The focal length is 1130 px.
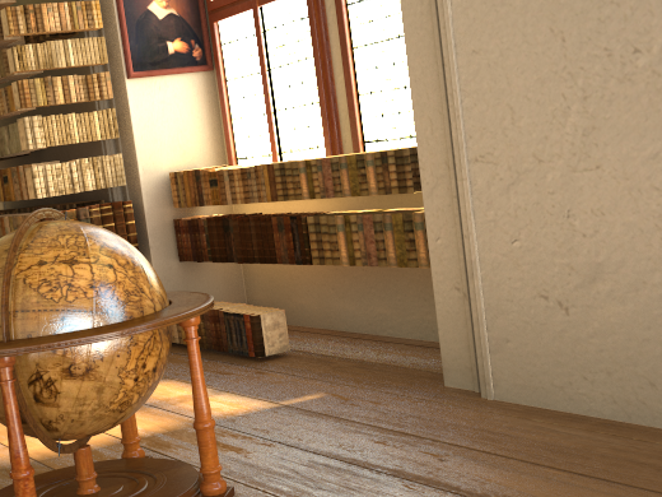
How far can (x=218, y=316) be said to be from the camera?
8799 millimetres

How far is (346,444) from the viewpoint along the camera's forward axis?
5.83 m

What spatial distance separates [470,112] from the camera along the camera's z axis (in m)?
6.21

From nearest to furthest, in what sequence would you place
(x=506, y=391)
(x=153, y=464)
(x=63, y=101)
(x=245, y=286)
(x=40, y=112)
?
(x=153, y=464)
(x=506, y=391)
(x=63, y=101)
(x=245, y=286)
(x=40, y=112)

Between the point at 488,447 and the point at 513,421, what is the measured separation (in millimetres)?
478

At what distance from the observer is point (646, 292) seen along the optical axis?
543 cm

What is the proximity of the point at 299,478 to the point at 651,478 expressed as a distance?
157cm

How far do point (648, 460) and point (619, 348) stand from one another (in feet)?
2.44

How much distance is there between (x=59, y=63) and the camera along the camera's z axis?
9489mm

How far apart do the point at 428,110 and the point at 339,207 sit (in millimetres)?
2550

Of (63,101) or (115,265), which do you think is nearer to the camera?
(115,265)

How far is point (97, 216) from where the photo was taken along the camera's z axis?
9.61 meters

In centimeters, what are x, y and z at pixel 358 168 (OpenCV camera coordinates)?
(18, -53, 770)

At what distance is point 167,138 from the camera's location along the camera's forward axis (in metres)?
10.1

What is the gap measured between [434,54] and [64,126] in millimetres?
4152

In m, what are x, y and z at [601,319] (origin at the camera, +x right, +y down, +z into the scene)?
(1.32, 0.35, 5.67)

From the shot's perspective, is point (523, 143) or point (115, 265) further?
point (523, 143)

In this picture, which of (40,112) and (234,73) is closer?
(234,73)

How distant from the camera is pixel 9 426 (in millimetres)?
4047

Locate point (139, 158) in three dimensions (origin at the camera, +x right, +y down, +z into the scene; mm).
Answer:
(-1692, -794, 9903)

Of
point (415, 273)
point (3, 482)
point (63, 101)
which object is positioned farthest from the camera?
point (63, 101)

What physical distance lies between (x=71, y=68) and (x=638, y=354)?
22.0ft

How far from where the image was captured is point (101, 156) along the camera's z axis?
33.8ft
